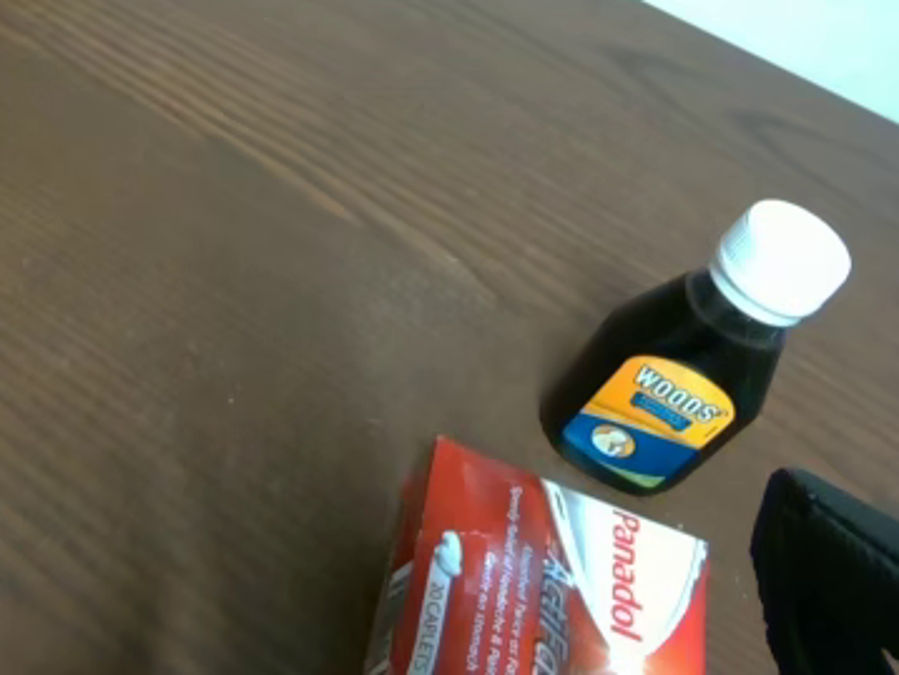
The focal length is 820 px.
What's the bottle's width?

1.9 in

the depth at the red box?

8.4 in

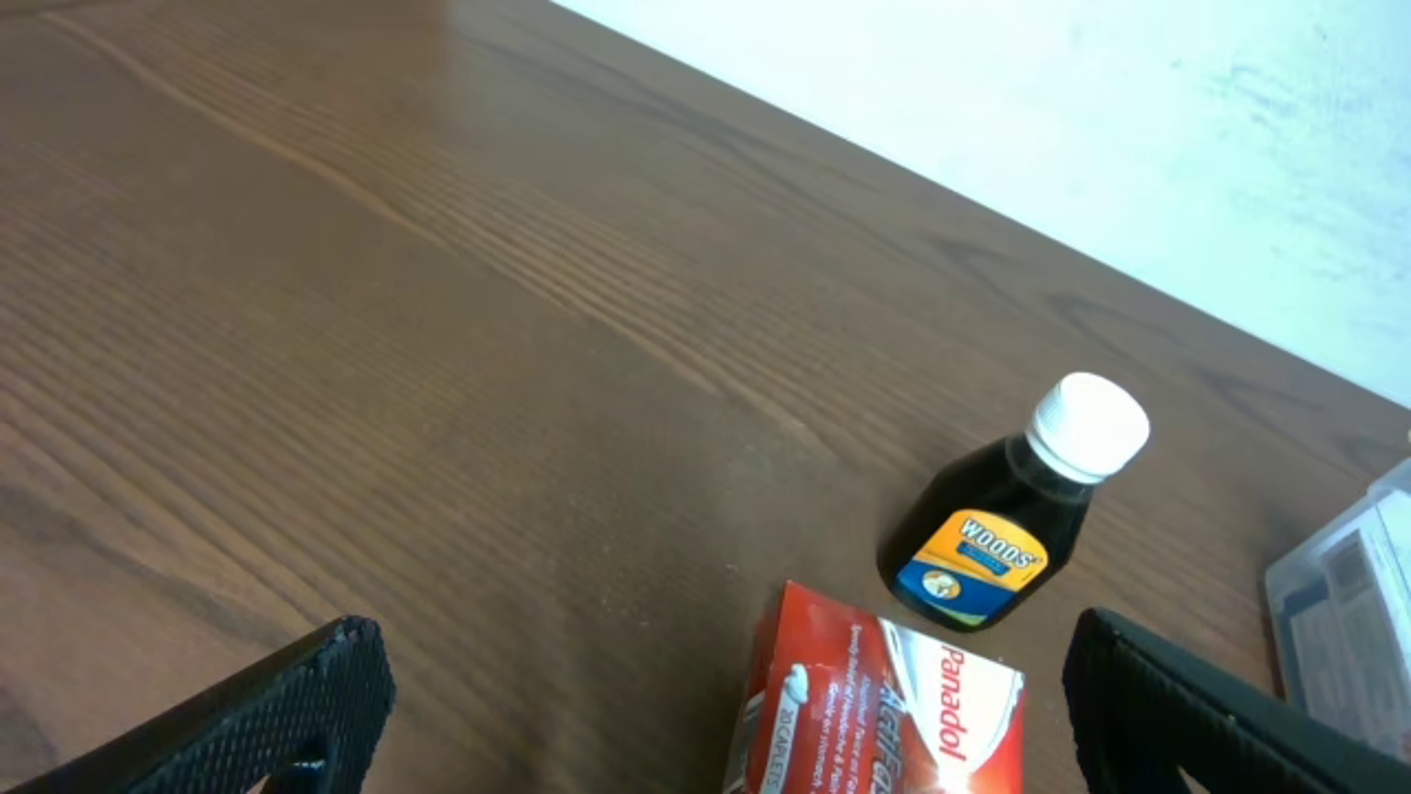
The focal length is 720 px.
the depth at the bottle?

9.8 in

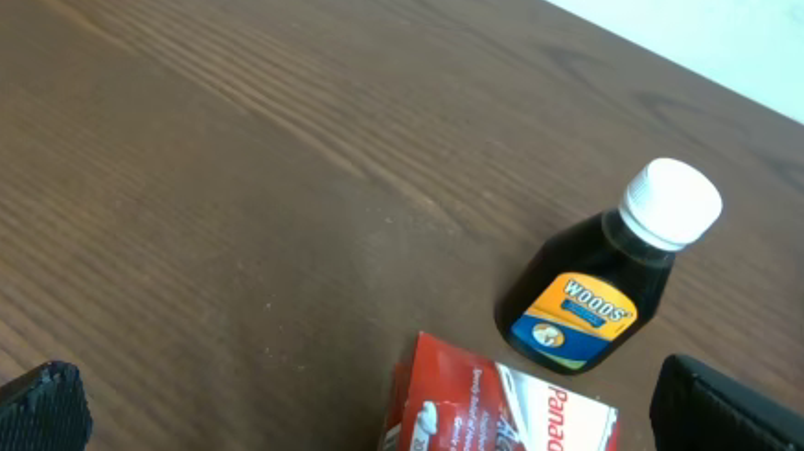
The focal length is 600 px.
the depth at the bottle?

9.7 in

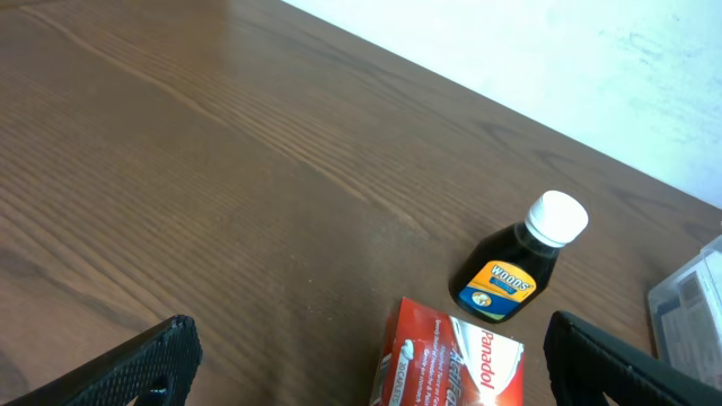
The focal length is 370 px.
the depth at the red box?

8.4 in

